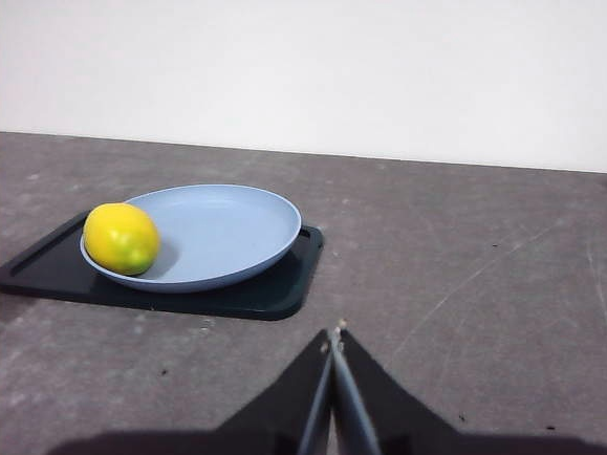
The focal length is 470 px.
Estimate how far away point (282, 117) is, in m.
0.768
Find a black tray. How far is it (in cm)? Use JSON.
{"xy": [274, 293], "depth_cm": 40.1}
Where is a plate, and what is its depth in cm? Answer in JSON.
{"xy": [225, 236], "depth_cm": 48.0}
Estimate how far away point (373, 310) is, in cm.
39.3
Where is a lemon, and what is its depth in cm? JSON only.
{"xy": [121, 238], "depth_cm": 39.0}
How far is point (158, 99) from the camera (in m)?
0.780
